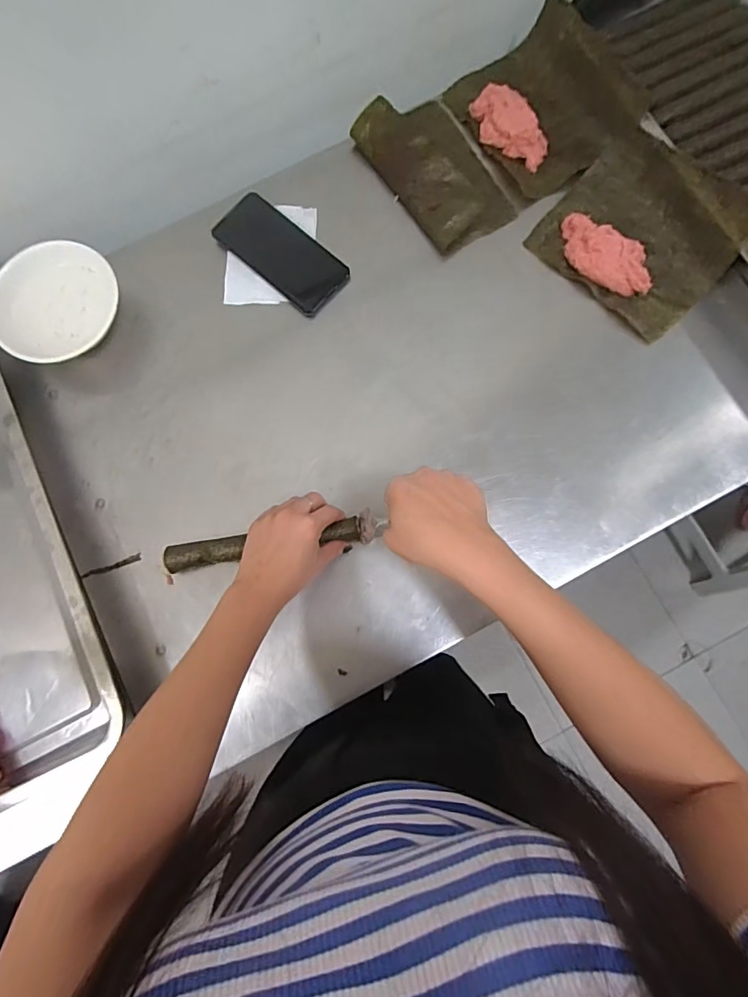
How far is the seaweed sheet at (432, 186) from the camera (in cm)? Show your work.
Opposite edges: (375, 98), (485, 235)
Real span across the line of sight ≈ 20.9 cm
Span in pixels = √((485 − 375)² + (235 − 98)²) = 176 px
Focal length ≈ 480 px
Distance from the camera = focal length × real span ÷ span in pixels = 480 × 20.9 ÷ 176 = 57.0 cm
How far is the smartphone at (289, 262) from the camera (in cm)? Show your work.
Opposite edges: (228, 210), (334, 296)
Real span across the line of sight ≈ 16.5 cm
Span in pixels = √((334 − 228)² + (296 − 210)²) = 136 px
Distance from the camera = focal length × real span ÷ span in pixels = 480 × 16.5 ÷ 136 = 58.2 cm
